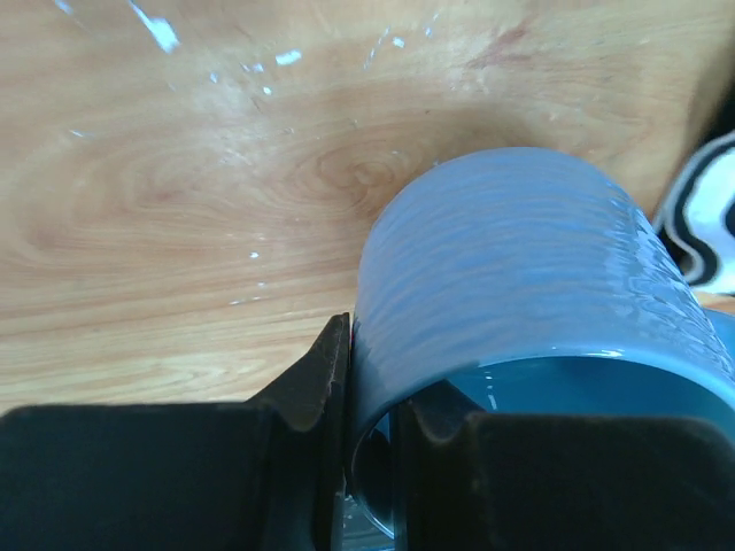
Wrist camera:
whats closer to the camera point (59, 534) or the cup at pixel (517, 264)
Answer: point (59, 534)
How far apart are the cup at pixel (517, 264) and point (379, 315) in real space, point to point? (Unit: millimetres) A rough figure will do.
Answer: 34 mm
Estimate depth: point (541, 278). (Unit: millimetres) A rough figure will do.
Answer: 90 mm
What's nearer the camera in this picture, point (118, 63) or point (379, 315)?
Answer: point (379, 315)
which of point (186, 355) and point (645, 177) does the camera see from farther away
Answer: point (186, 355)
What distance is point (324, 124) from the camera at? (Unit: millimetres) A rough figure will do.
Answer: 167 mm
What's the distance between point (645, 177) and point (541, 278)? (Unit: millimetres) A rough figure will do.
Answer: 133 mm
